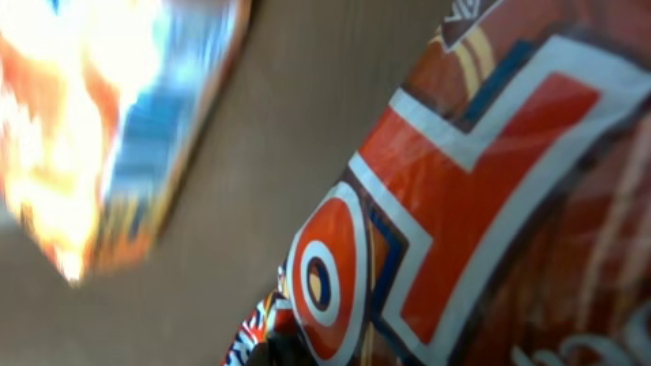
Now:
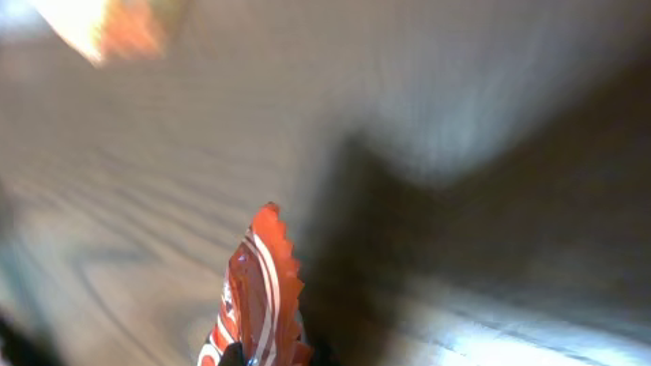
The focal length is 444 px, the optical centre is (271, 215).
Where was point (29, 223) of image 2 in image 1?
out of view
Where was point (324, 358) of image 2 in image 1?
on the gripper
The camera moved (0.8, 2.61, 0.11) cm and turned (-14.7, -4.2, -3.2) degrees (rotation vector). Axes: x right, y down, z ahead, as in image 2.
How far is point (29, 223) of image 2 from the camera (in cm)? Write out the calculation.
In image 1: out of view, so can't triangulate
Depth by eye ≈ 29.2 cm
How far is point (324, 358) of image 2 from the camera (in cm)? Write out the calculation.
In image 1: it moves with the camera, so can't triangulate
Depth by eye ≈ 8.2 cm
